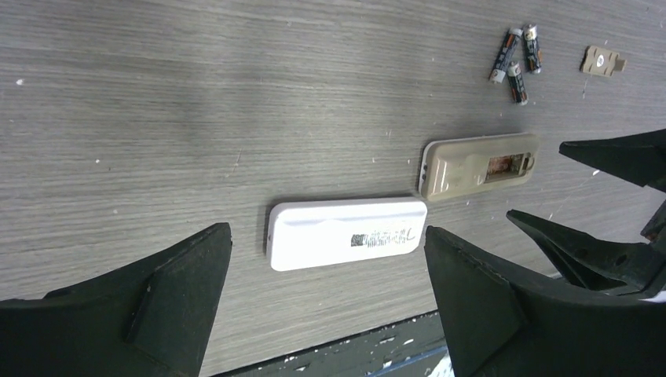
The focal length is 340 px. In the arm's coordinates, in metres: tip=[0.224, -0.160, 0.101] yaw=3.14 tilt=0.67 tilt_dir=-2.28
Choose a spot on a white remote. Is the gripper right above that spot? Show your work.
White remote: pixel (345, 234)
Spot straight below the gripper: (265, 172)
Offset right in the image ~ 0.050 m
Offset up in the image ~ -0.048 m
Image right, in the arm's axes = (cos(yaw), sin(yaw)) = (cos(3.14), sin(3.14)) = (-1.000, 0.002)
Image up, in the arm's axes = (-sin(yaw), cos(yaw)) = (-0.002, -1.000)
Move = offset right * image right + offset up * image up = 0.050 * (-1.000, 0.002) + (-0.048) * (-0.002, -1.000) = (-0.050, 0.048) m
Target = tip + move = (0.224, -0.160) + (-0.050, 0.048) = (0.174, -0.112) m
Length of the move = sqrt((-0.050)**2 + 0.048**2) = 0.069 m
Lined up (within 0.02 m)? 0.069 >= 0.02, so no
